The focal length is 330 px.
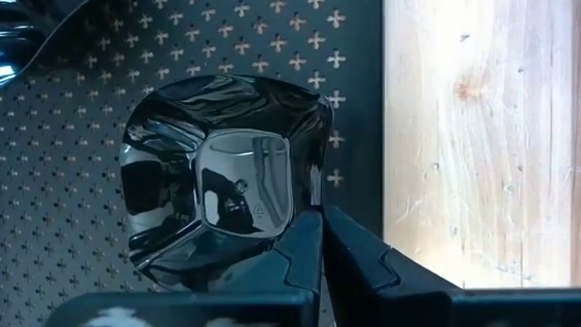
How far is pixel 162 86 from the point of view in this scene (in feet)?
0.508

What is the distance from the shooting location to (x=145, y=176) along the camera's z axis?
147 millimetres

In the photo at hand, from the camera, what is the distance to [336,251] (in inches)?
3.30

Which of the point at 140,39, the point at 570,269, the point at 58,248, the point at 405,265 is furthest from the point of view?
the point at 58,248

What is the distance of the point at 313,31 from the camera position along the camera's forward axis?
0.136 meters

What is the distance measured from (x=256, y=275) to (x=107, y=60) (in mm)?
149

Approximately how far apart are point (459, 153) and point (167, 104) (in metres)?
0.118

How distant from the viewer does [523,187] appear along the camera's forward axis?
119 millimetres

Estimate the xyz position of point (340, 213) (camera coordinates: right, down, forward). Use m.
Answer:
(0.015, 0.015, 0.100)

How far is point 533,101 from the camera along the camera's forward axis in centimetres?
11.7

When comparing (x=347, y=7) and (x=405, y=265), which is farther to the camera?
(x=347, y=7)

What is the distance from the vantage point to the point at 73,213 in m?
0.175

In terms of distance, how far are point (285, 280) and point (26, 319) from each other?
0.205 m

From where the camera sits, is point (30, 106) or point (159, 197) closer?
point (159, 197)

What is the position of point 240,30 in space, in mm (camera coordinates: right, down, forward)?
(-22, -57, 145)

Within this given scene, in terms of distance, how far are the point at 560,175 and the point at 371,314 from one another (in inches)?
3.92

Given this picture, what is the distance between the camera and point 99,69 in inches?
6.54
